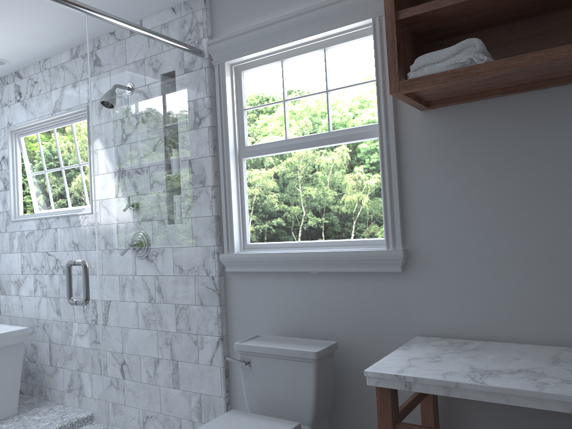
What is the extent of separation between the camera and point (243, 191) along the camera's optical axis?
2.66m

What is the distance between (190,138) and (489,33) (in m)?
4.61

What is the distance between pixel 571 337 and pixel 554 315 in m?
0.09

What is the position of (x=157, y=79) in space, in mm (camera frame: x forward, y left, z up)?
(6261, 1620, 1705)

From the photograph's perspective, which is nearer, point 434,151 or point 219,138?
point 434,151

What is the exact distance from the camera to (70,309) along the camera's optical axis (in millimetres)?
4870

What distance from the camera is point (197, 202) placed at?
18.8 feet

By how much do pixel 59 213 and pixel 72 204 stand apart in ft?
0.86

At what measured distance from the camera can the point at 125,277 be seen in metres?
5.00

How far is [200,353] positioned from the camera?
498cm

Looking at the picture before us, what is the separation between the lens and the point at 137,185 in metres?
5.53

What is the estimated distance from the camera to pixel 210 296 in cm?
528

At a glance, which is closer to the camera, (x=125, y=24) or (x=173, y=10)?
(x=125, y=24)

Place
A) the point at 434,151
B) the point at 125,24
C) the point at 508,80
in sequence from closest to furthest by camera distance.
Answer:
the point at 508,80 < the point at 434,151 < the point at 125,24

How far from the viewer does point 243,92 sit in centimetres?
270

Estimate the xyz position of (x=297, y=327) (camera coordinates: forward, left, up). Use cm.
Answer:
(243, -6, -56)

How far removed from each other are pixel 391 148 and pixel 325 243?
559 mm

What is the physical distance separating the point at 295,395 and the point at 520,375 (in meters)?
0.96

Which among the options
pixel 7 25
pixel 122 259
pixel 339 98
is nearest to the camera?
pixel 122 259

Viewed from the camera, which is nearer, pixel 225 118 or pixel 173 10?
pixel 225 118

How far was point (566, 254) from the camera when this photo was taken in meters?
1.80

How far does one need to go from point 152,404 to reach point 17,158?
3.25 m

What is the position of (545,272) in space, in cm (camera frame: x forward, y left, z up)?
(183, -96, -22)
